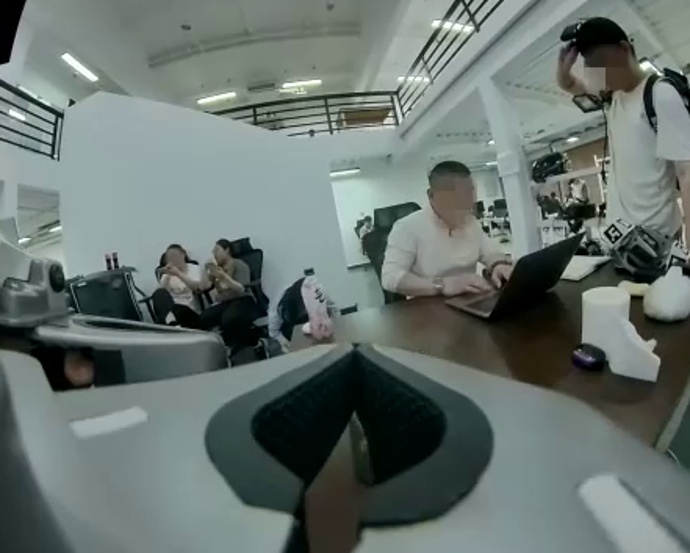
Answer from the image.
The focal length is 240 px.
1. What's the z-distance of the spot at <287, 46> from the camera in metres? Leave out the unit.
3.9
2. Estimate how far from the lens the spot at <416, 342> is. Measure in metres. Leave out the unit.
0.6
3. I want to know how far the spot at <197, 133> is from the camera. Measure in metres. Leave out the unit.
2.2
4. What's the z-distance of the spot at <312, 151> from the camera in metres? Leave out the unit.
2.5
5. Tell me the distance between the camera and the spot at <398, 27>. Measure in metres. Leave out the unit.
2.9
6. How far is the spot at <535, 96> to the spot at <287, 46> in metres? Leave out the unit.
5.3
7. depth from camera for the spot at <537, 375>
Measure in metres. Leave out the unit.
0.3
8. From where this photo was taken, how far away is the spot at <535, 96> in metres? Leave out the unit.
2.2
